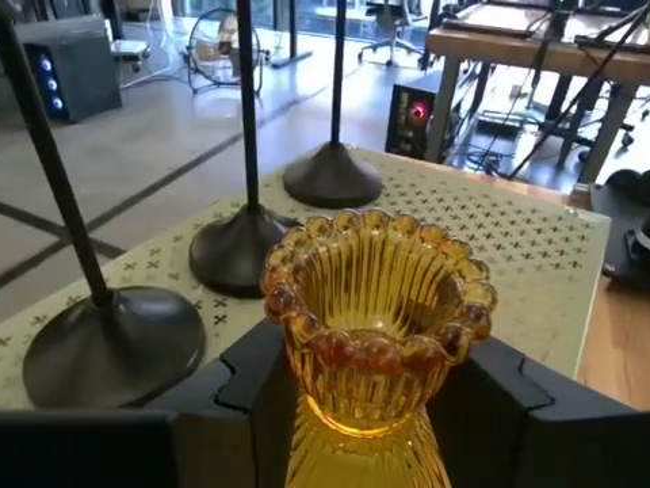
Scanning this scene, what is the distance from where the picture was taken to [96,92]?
3.106 meters

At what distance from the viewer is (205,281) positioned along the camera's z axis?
215 millimetres

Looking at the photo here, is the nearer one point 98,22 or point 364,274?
point 364,274

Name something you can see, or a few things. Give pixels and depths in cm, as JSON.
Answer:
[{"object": "amber holder", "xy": [374, 319], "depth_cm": 10.2}]

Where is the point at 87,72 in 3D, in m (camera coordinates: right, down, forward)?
(-1.639, -1.181, 2.990)

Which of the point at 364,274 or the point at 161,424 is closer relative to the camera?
the point at 161,424

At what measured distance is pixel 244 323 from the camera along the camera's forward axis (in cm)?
20.0

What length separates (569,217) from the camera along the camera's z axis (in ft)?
0.938

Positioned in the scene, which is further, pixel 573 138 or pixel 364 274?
pixel 573 138

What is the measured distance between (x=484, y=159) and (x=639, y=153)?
44.96 inches

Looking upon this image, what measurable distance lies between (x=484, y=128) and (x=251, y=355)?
2.883 metres

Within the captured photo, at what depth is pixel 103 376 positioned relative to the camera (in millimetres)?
164

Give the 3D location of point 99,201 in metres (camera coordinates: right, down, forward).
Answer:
(-1.131, -0.214, 2.176)

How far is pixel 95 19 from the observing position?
3192 mm

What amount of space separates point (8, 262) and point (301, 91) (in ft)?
8.418

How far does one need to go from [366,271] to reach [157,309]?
0.125m

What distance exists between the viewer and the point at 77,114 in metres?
3.015

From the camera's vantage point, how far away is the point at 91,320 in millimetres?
179
